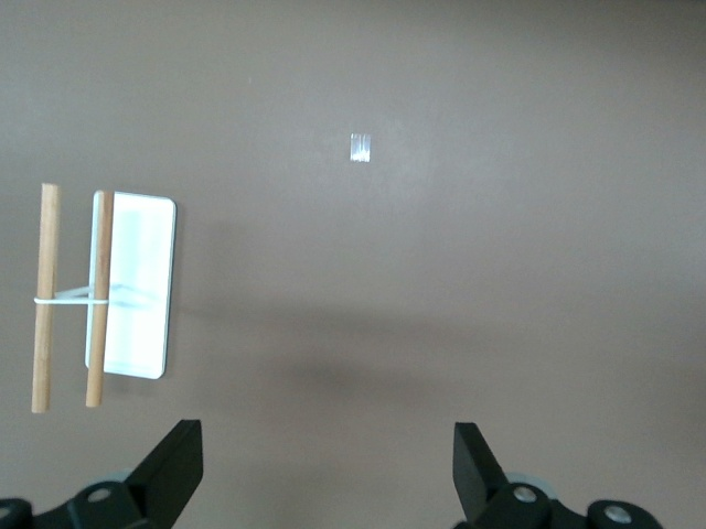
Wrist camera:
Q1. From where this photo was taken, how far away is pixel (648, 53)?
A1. 0.509 m.

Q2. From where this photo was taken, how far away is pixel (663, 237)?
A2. 0.529 m.

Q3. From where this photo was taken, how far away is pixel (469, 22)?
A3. 0.514 m.

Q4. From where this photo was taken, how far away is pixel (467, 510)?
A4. 0.128 m.

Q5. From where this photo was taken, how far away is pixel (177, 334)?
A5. 0.571 m.

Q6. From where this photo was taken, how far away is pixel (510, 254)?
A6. 0.540 m.

